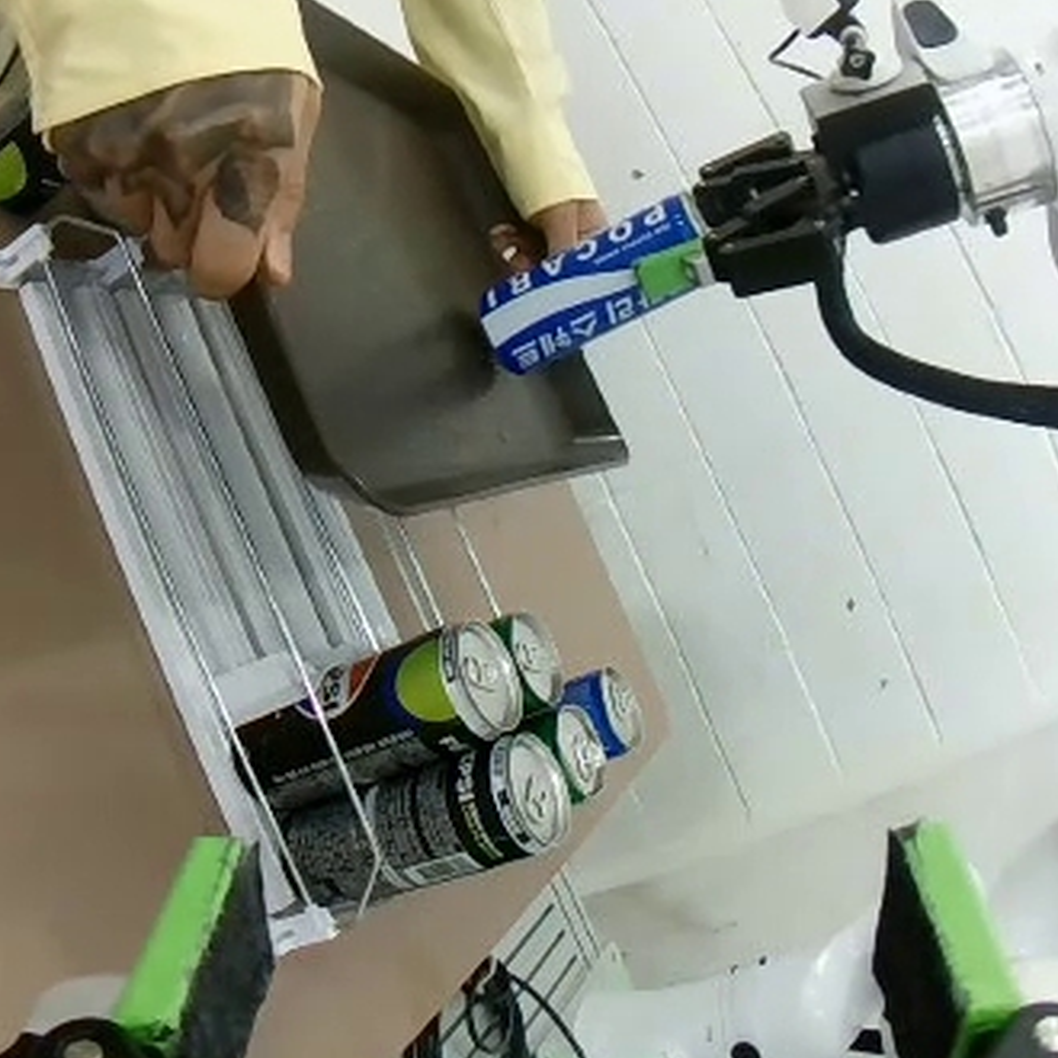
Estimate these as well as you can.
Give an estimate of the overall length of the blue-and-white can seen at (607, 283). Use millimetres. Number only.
128
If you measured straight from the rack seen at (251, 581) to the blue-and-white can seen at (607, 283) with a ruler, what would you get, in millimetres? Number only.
251
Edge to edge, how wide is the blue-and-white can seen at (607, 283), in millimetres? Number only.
48
